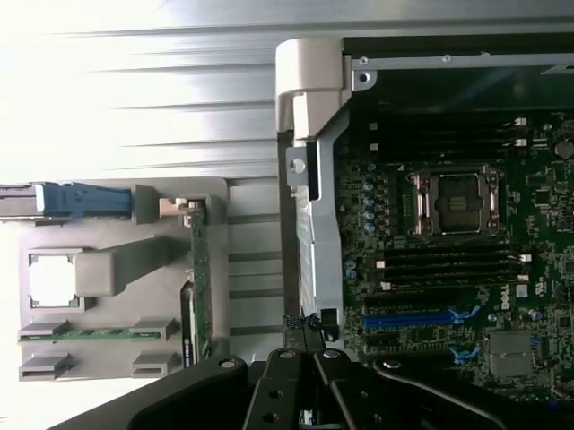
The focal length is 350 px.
The segment joining the surface at (x=258, y=19) and the parts tray at pixel (x=98, y=353) has a length of 39.0 centimeters.
The camera depth at the parts tray at pixel (x=98, y=353) is 36.8 centimeters.
The distance from the surface at (x=33, y=263) to the surface at (x=348, y=47) is 35.3 centimeters.
The surface at (x=430, y=394) and the surface at (x=194, y=319) are 23.7 centimeters apart.
Seen from the camera, the surface at (x=194, y=319) lies at a depth of 29.3 centimeters.
